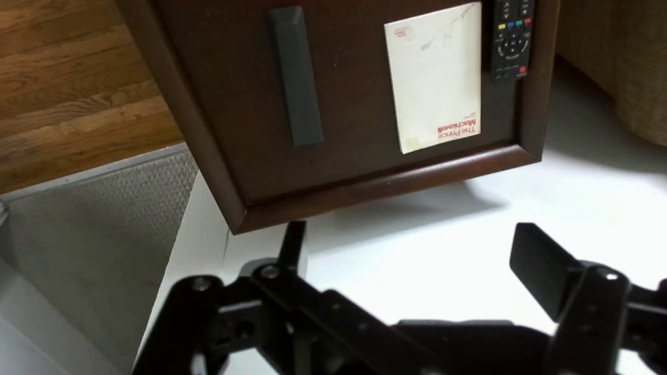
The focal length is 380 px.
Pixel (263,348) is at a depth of 11.5 cm.
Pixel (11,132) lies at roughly 118.3 cm from the camera.
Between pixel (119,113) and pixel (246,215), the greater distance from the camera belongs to pixel (119,113).
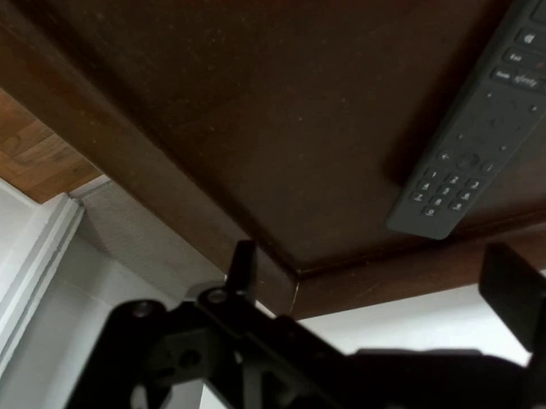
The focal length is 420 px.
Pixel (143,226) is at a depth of 144.7 cm.
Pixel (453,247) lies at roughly 31.2 cm from the camera.
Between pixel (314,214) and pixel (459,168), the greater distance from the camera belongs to pixel (314,214).
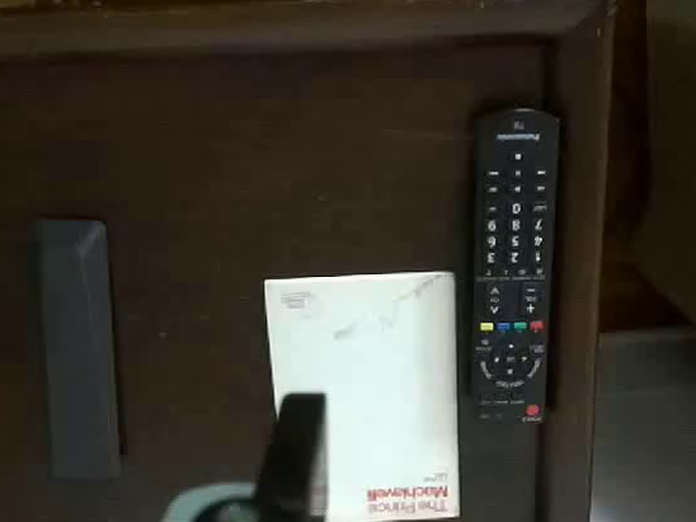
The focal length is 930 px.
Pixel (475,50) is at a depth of 55.7 cm.
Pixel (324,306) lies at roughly 61.0 cm from the camera.
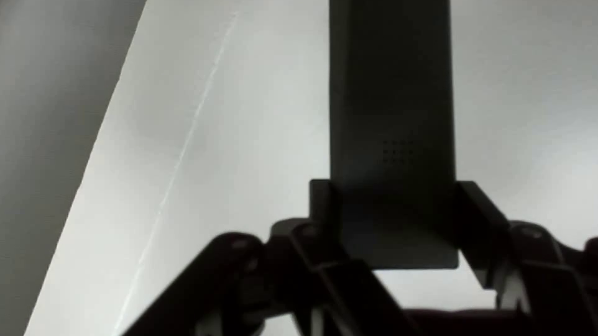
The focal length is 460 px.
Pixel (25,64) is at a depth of 131.7 cm.
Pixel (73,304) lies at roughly 53.7 cm from the camera.
